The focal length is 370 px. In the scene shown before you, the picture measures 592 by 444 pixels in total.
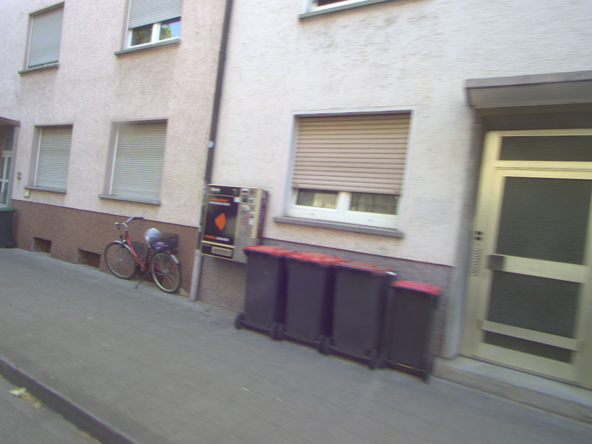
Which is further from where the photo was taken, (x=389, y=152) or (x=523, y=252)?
(x=389, y=152)

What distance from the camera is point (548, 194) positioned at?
3962mm

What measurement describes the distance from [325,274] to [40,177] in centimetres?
794

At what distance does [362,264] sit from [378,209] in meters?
1.10

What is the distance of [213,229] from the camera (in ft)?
17.5

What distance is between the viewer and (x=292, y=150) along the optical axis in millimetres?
5222

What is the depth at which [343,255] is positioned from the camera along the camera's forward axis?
468 cm

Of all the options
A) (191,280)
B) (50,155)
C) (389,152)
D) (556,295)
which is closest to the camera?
(556,295)

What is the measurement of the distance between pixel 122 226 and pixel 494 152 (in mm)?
5983

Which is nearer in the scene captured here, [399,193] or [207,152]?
[399,193]

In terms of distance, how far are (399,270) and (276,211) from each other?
185cm

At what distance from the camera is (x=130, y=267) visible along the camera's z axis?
6.51 metres

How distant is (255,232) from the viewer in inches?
198

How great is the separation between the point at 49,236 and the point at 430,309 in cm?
804

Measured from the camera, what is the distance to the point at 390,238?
14.6 ft

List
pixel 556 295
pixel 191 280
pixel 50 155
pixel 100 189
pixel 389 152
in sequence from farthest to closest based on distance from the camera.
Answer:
pixel 50 155, pixel 100 189, pixel 191 280, pixel 389 152, pixel 556 295

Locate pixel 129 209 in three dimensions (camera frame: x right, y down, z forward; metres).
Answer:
(-3.09, -0.22, 6.64)

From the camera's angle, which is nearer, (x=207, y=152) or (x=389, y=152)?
(x=389, y=152)

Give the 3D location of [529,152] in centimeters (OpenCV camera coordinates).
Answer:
(251, -72, 410)

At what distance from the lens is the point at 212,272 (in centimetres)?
563

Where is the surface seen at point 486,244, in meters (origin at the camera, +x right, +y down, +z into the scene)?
(2.13, 0.24, 4.22)

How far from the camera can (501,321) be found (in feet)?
13.3

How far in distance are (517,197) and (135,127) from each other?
6391 mm
